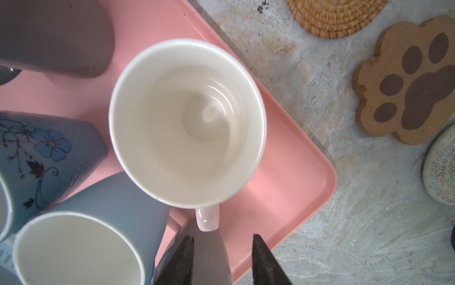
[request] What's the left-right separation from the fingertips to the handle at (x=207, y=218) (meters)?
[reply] left 0.010 m
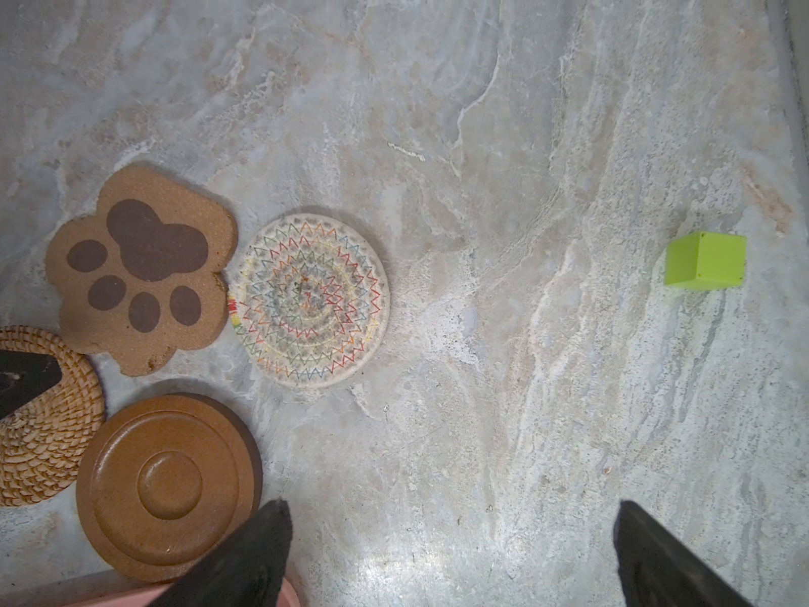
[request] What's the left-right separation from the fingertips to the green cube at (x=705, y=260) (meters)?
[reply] right 0.162 m
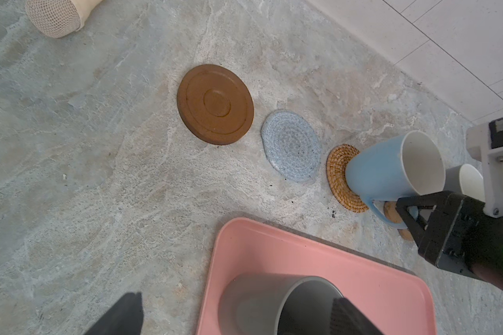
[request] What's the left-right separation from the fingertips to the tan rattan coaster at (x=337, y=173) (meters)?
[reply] right 0.155 m
